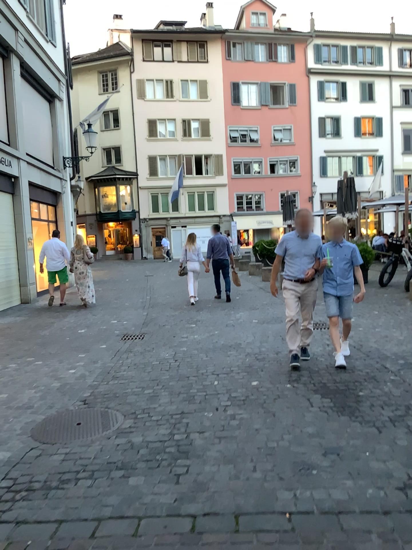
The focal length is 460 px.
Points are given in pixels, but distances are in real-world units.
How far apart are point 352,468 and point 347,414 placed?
843 mm

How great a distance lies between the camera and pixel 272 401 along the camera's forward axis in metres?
3.79

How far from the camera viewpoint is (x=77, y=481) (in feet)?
8.89

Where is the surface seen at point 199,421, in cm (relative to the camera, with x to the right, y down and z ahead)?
(-4, 116, 347)

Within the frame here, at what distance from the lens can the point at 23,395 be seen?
4.35 metres

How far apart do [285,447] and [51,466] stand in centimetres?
151

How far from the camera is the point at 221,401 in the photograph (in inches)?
152

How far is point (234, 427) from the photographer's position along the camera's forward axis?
330 centimetres

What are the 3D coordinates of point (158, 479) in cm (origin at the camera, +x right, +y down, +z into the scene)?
(-27, 122, 264)

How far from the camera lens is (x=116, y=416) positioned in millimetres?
3697

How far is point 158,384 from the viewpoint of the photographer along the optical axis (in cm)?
447

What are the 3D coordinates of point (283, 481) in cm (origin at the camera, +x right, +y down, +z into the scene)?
(43, 118, 253)

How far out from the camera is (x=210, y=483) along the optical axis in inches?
101

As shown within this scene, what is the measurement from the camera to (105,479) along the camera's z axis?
8.86 ft
